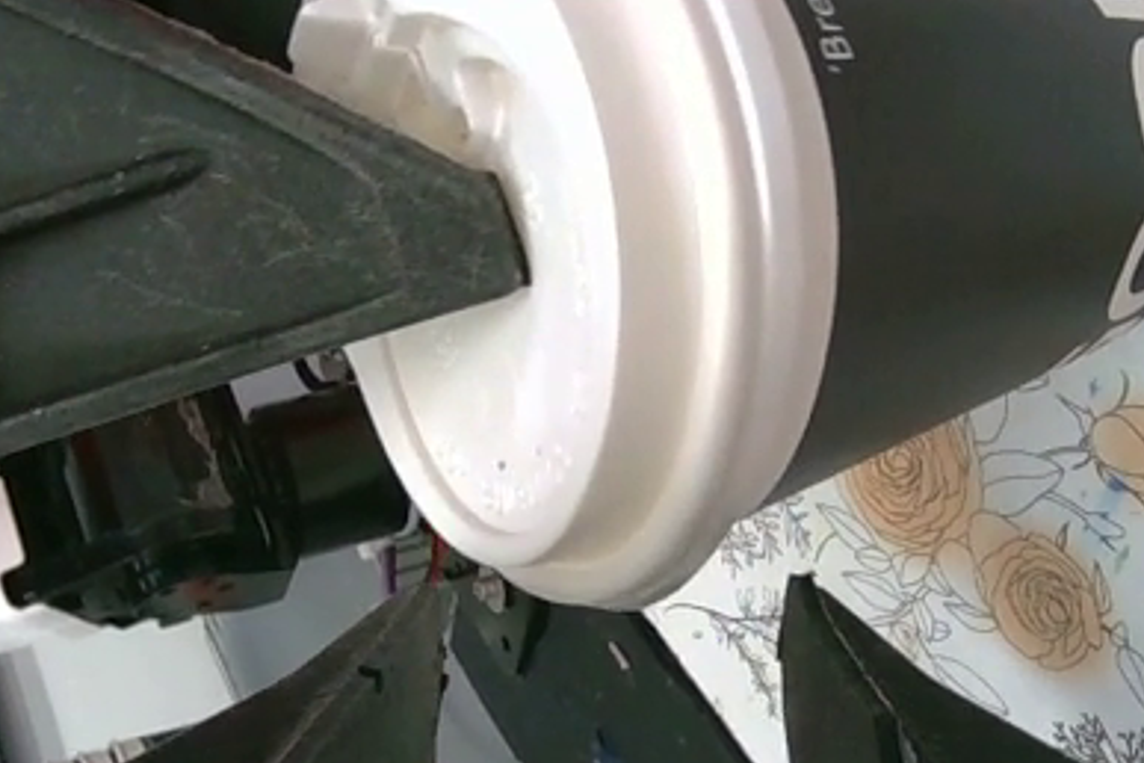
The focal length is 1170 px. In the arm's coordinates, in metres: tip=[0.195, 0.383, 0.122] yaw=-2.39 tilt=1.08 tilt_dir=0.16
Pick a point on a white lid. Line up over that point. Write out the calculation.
White lid: pixel (545, 10)
Going straight down, the gripper lands at: (1121, 459)
Offset right in the image: about 0.015 m, ignoring height (the point only appears left of the landing spot because of the viewpoint)
Offset up in the image: about 0.073 m
Image right, in the arm's axes = (cos(yaw), sin(yaw)) = (cos(-2.39), sin(-2.39)) = (-0.731, -0.683)
Image up, in the arm's axes = (-sin(yaw), cos(yaw)) = (0.683, -0.731)
Move = offset right * image right + offset up * image up = 0.015 * (-0.731, -0.683) + 0.073 * (0.683, -0.731) = (0.039, -0.064) m
Target = tip + move = (0.195, 0.383) + (0.039, -0.064) = (0.234, 0.319) m
Length of the move = sqrt(0.039^2 + (-0.064)^2) = 0.075 m
Lined up before the move (within 0.02 m)? 0.075 >= 0.02, so no
